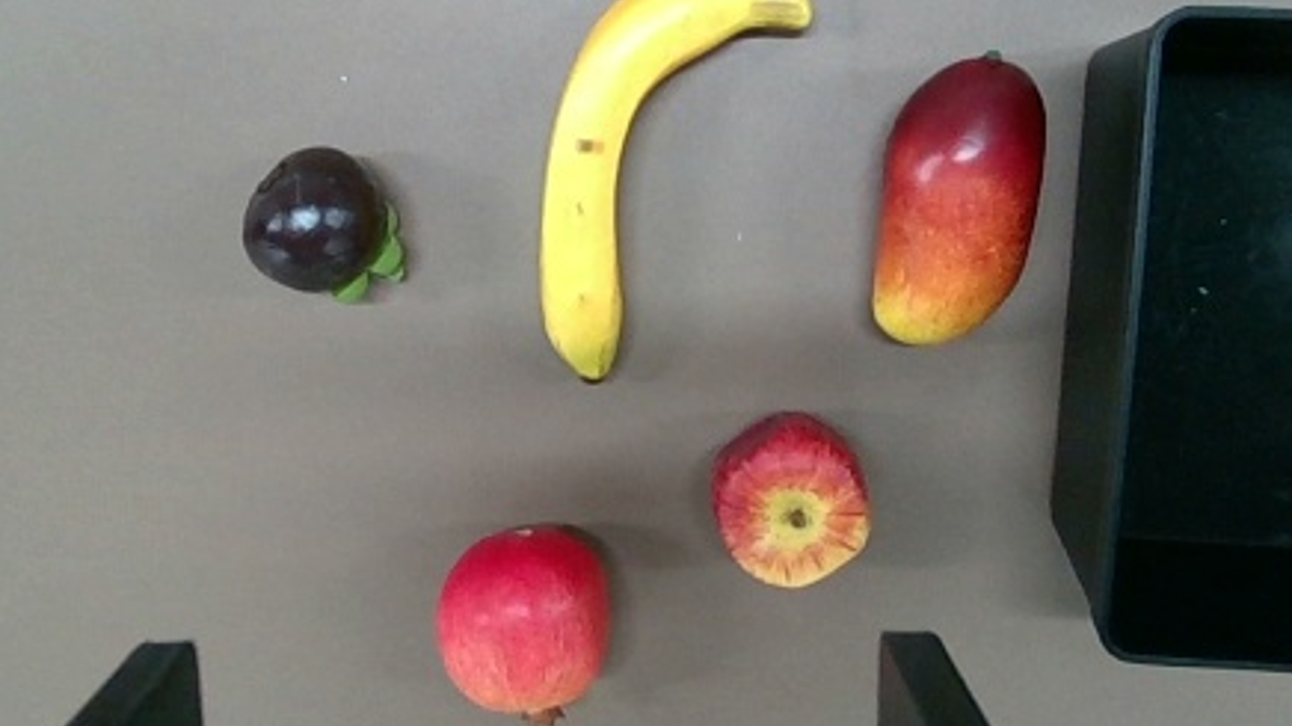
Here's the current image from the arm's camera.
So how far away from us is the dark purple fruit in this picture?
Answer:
47.3 cm
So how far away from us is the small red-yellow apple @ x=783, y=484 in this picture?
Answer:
46.7 cm
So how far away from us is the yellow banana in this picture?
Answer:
47.1 cm
